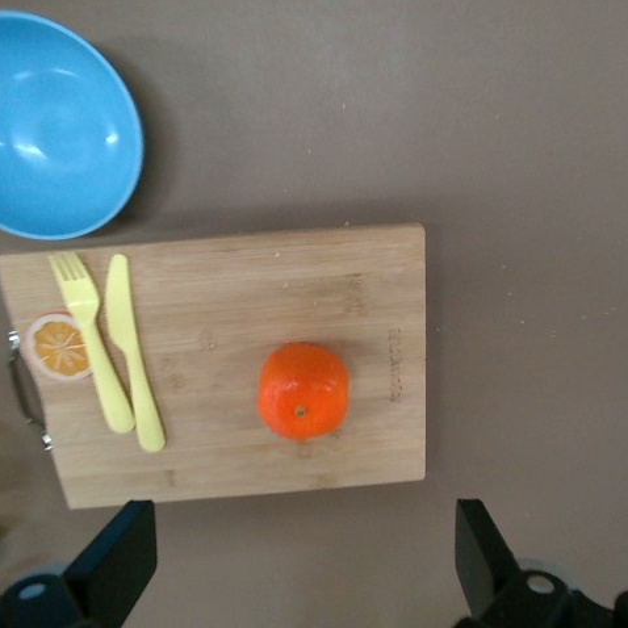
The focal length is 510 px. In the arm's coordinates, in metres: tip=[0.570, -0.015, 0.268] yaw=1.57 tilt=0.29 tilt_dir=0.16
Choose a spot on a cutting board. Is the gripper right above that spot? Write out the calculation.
Cutting board: at (220, 302)
Spot straight below the gripper: (309, 280)
Gap right in the picture: about -0.072 m
Gap up in the picture: about -0.016 m
Picture right, in the arm's axes = (cos(yaw), sin(yaw)) = (cos(1.57), sin(1.57)) = (0.001, 1.000)
Picture up, in the arm's axes = (-sin(yaw), cos(yaw)) = (-1.000, 0.001)
Move = gap right * picture right + gap up * picture up = -0.072 * (0.001, 1.000) + (-0.016) * (-1.000, 0.001) = (0.016, -0.072) m
Target = tip + move = (0.570, -0.015) + (0.016, -0.072) = (0.586, -0.087) m
Distance to move = sqrt(0.016^2 + (-0.072)^2) = 0.074 m
Lined up (within 0.02 m)? 0.074 >= 0.02, so no
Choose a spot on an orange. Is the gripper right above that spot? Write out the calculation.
Orange: at (304, 381)
Spot straight below the gripper: (309, 280)
Gap right in the picture: about -0.007 m
Gap up in the picture: about -0.060 m
Picture right, in the arm's axes = (cos(yaw), sin(yaw)) = (cos(1.57), sin(1.57)) = (0.001, 1.000)
Picture up, in the arm's axes = (-sin(yaw), cos(yaw)) = (-1.000, 0.001)
Move = gap right * picture right + gap up * picture up = -0.007 * (0.001, 1.000) + (-0.060) * (-1.000, 0.001) = (0.060, -0.007) m
Target = tip + move = (0.570, -0.015) + (0.060, -0.007) = (0.630, -0.022) m
Distance to move = sqrt(0.060^2 + (-0.007)^2) = 0.060 m
Lined up (within 0.02 m)? 0.060 >= 0.02, so no
